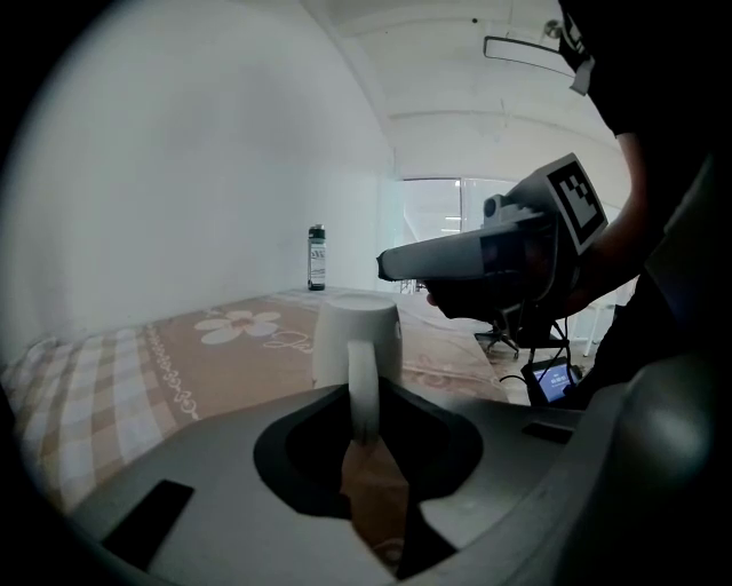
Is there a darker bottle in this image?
Yes
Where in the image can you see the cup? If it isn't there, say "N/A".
(356, 332)
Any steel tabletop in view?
No
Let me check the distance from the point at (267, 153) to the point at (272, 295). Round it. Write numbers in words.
Fifty-one centimetres
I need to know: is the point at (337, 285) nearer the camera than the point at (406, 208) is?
Yes
